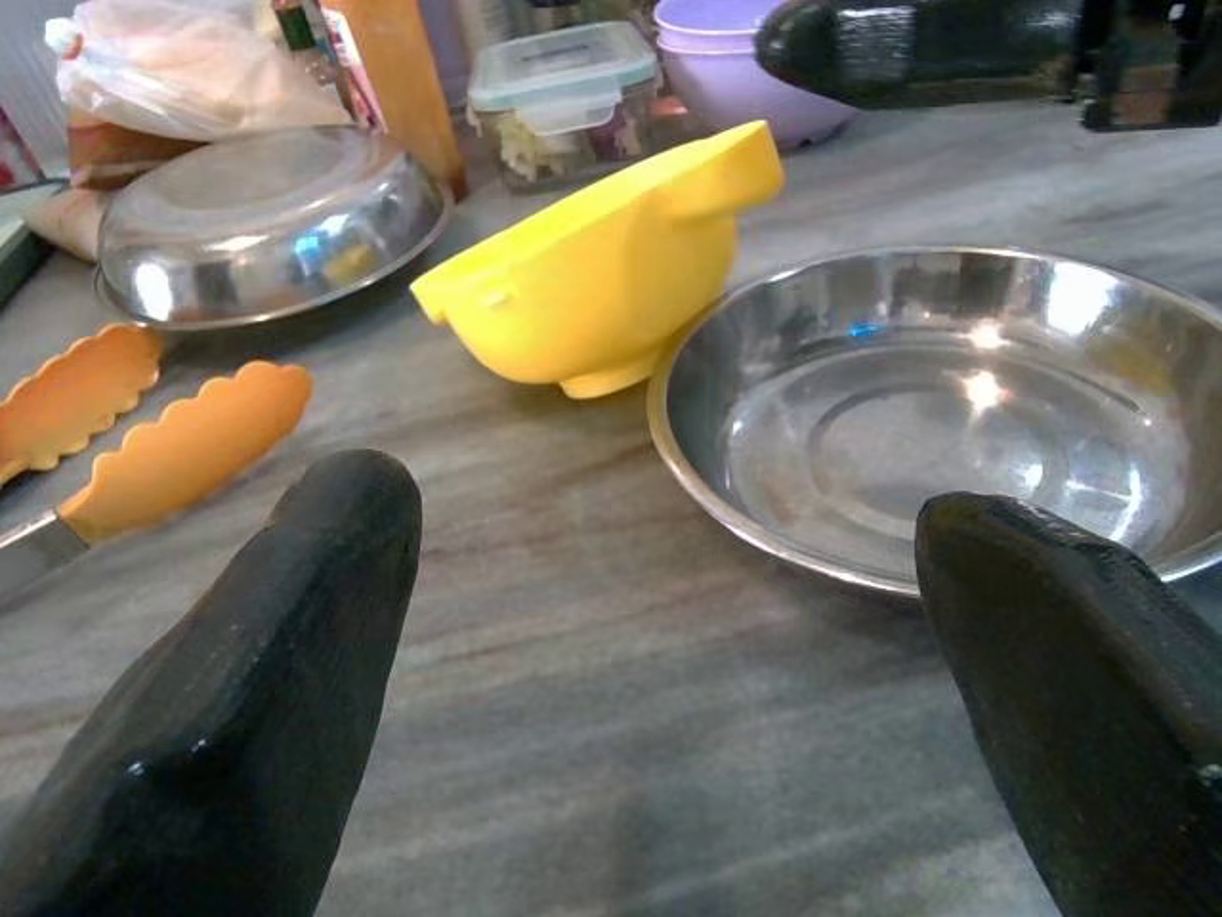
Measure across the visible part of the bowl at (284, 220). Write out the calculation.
True size ≈ 16.0 cm
Edge pixels: (98, 267), (435, 183)
Size in the image = √((435 − 98)² + (267 − 183)²) = 347 px
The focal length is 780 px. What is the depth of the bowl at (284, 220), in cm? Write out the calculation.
Distance = focal length × true size / size in the image = 780 × 16.0 / 347 = 36.0 cm
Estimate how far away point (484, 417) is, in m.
0.281
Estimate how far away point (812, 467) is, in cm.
23.1
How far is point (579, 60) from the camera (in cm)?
44.6
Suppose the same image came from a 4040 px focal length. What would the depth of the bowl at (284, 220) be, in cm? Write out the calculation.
Distance = focal length × true size / size in the image = 4040 × 16.0 / 347 = 186.3 cm
